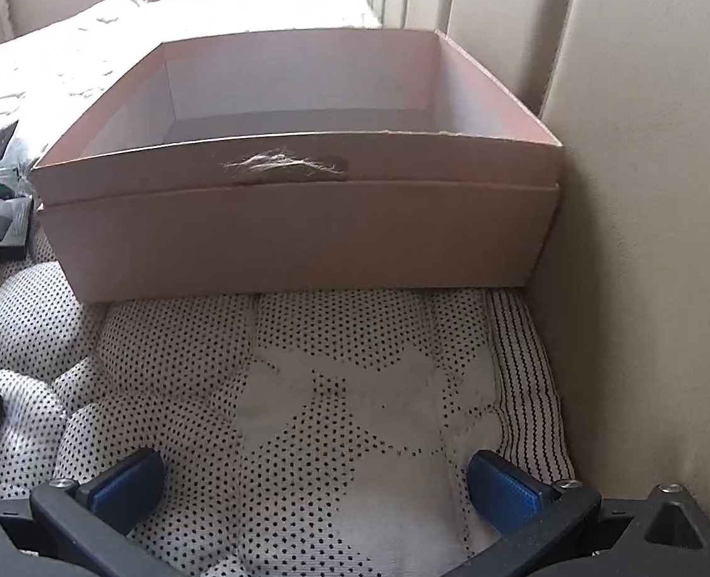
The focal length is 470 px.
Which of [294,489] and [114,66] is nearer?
[294,489]

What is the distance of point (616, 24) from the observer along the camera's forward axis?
12.3 cm

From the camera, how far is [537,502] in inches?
3.45

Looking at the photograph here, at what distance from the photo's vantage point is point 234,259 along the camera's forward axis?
0.581ft

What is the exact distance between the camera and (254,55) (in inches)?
11.69

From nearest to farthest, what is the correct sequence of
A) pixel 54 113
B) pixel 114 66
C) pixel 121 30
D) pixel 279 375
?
1. pixel 279 375
2. pixel 54 113
3. pixel 114 66
4. pixel 121 30

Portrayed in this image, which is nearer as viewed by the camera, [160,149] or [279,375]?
[160,149]

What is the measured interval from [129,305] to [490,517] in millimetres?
163

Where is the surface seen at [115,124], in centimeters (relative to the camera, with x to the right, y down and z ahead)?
(-12.4, -9.1, 21.5)

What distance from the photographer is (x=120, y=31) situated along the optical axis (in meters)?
0.703

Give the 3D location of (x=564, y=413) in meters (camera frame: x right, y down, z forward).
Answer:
(0.078, 0.044, 0.156)

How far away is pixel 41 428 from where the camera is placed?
0.138 m

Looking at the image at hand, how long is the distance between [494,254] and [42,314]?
0.649 ft

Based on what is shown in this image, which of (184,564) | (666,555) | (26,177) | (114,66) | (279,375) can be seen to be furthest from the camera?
(114,66)

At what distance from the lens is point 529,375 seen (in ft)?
0.551

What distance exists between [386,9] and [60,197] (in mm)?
627

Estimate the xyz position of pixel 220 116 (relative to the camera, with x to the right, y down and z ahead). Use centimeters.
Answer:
(-9.5, -12.8, 31.7)

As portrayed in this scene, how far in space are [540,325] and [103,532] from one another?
17.2 cm

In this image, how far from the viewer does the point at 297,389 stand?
6.26 inches

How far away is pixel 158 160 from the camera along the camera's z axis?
0.145 m

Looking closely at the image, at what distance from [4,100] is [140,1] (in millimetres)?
733

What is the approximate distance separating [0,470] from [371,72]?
323 mm

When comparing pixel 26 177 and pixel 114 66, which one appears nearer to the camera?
pixel 26 177
